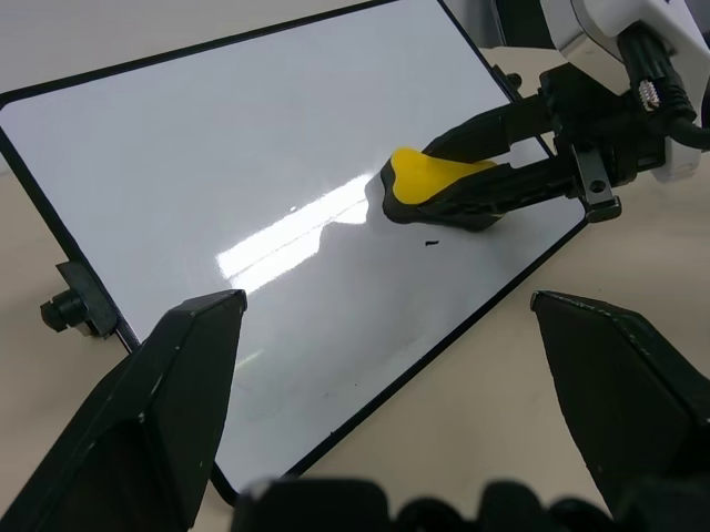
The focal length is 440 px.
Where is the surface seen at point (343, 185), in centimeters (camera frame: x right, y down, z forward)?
(-0.6, -4.3, 22.7)

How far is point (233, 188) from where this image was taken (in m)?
0.203

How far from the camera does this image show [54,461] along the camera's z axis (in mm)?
55

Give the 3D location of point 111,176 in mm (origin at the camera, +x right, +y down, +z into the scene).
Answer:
(-103, -39, 183)

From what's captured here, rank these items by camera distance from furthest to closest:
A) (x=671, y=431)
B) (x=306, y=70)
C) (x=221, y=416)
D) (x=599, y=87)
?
(x=306, y=70), (x=599, y=87), (x=221, y=416), (x=671, y=431)

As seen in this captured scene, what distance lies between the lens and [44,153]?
0.571 feet

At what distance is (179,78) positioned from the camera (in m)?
0.208

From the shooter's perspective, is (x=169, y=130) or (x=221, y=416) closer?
(x=221, y=416)

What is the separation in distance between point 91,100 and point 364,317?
15.5cm

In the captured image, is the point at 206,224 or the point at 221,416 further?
the point at 206,224

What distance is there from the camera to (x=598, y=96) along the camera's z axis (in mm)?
178

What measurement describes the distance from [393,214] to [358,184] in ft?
0.079

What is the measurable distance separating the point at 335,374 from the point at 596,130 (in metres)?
0.153

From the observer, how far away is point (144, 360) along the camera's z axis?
6.5cm

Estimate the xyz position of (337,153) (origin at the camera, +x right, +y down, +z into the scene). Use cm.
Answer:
(-0.9, -6.1, 23.3)

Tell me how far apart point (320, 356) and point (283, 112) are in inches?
5.01

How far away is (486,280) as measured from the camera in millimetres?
244

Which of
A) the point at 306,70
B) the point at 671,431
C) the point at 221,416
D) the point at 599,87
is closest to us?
the point at 671,431

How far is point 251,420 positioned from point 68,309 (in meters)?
0.080

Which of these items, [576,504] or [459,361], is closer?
[576,504]

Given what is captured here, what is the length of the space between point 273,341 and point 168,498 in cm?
12.3

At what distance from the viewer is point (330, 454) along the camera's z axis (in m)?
0.200

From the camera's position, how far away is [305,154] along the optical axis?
225mm
